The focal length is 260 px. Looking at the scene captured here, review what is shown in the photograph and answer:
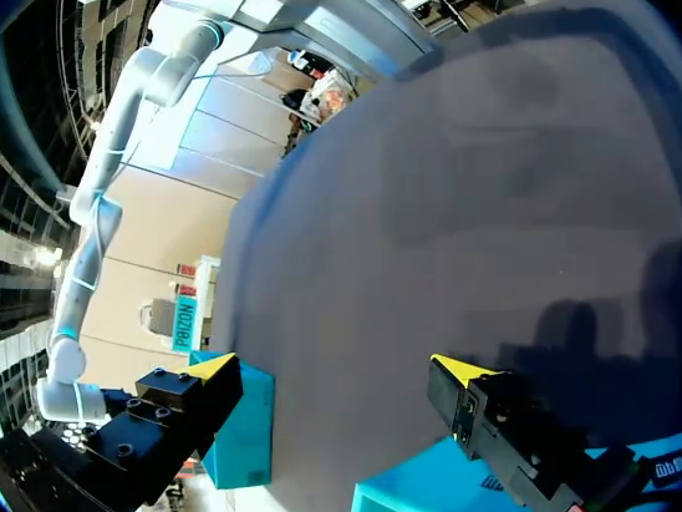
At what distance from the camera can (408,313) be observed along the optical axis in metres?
0.322

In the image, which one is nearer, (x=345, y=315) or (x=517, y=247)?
(x=517, y=247)

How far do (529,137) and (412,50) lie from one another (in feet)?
2.263

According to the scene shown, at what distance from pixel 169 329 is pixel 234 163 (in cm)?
166.4

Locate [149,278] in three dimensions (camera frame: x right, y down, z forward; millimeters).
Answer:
(-1675, 190, 1865)

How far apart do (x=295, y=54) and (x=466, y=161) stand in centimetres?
278.5

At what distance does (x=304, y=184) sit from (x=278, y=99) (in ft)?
9.008

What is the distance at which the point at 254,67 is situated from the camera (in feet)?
7.849

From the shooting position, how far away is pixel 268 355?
1.899ft

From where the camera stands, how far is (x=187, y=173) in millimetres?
1992

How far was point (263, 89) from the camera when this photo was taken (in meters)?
2.568

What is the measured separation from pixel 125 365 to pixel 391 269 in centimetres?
266.9

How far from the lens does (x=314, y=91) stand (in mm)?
2262

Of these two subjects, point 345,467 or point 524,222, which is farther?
point 345,467

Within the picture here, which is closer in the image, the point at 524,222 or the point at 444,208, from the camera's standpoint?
the point at 524,222

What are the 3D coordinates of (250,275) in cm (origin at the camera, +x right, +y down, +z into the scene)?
(-27.7, 6.1, 77.6)

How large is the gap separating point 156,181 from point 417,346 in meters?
2.407

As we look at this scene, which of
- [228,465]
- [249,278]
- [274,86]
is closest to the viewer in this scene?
[228,465]

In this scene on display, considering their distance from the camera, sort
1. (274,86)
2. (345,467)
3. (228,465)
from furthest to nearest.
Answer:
(274,86)
(228,465)
(345,467)

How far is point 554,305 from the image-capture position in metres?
0.187

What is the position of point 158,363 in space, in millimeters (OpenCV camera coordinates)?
(-1735, 1016, 1916)

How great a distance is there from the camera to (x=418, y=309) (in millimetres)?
312

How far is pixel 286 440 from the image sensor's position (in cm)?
44.3
